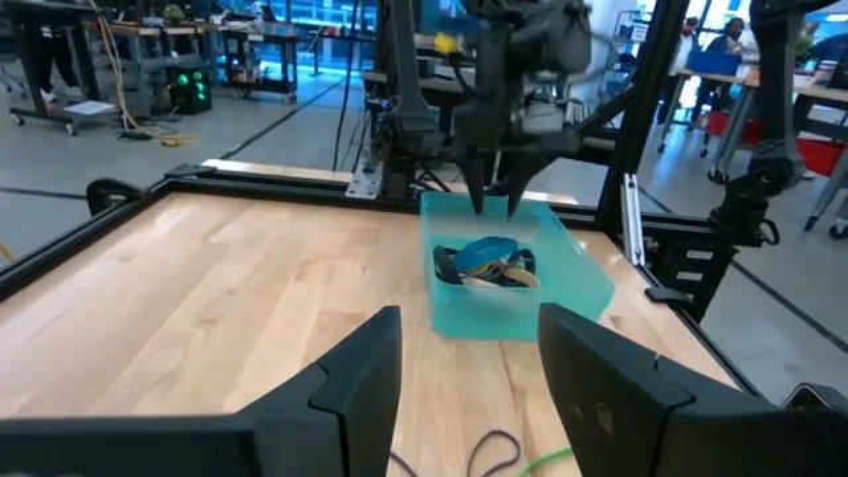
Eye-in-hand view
[request] Left/right offset of the bin at pixel column 510, row 312 with respect to the end effector (centimeters)? Return JSON. Use signs: + is right.
[reply] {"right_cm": 7.0}
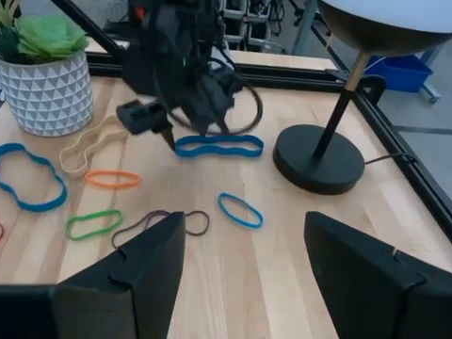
[request] Left/right offset of the white pot at pixel column 43, row 89 with respect to the end effector (centimeters)? Return JSON. Use signs: + is right.
[reply] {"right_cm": -25.8}
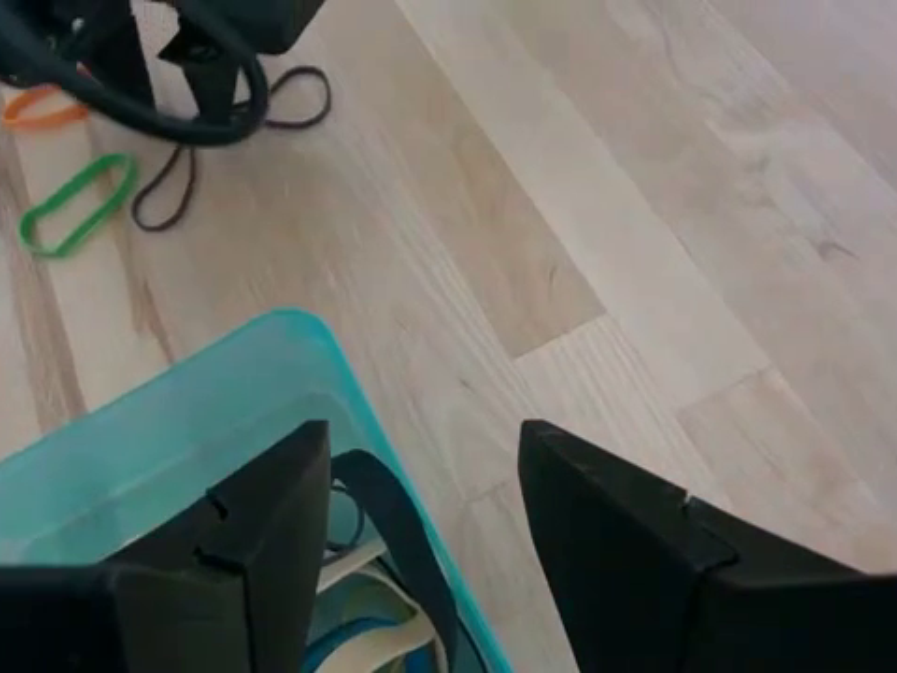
[request] Left/right offset of the mint-green bin at pixel column 139, row 449 with respect to the end effector (centimeters)? Return JSON. Positive means right.
[reply] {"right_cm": -11.2}
